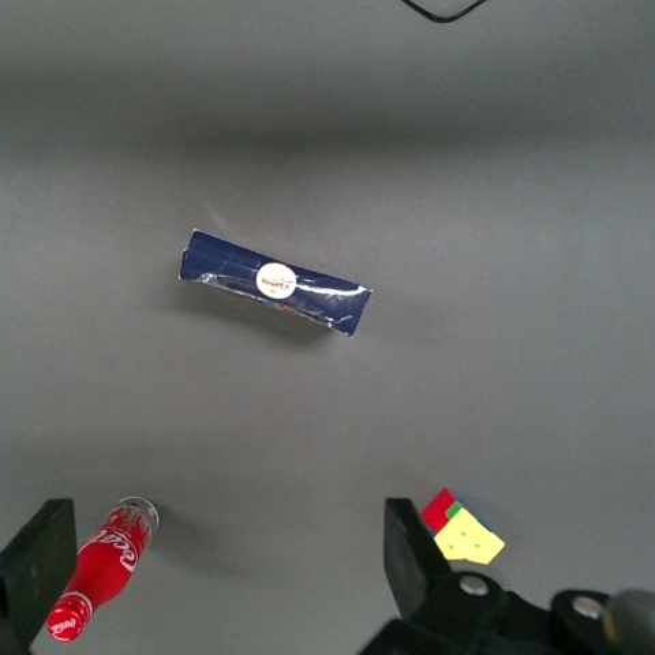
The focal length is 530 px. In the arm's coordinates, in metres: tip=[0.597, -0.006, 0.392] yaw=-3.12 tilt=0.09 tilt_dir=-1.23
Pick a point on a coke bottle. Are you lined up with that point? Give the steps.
Coke bottle: pixel (104, 568)
Going straight down, the gripper lands at: (262, 361)
Gap right in the picture ≈ -0.136 m
Gap up in the picture ≈ -0.163 m
Picture right, in the arm's axes = (cos(yaw), sin(yaw)) = (cos(-3.12), sin(-3.12)) = (-1.000, -0.022)
Picture up, in the arm's axes = (-sin(yaw), cos(yaw)) = (0.022, -1.000)
Move = gap right × picture right + gap up × picture up = -0.136 × (-1.000, -0.022) + (-0.163) × (0.022, -1.000) = (0.132, 0.166) m
Goal = tip + move = (0.597, -0.006) + (0.132, 0.166) = (0.729, 0.160) m
Distance to move = √(0.132² + 0.166²) = 0.212 m
Lined up (within 0.02 m)? 0.212 ≥ 0.02, so no
